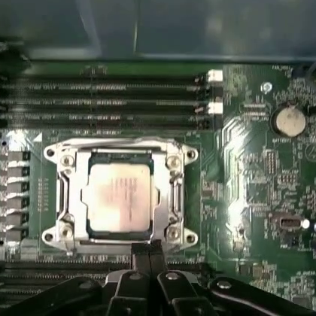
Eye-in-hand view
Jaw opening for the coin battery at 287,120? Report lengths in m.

0.023

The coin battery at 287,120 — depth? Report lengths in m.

0.197

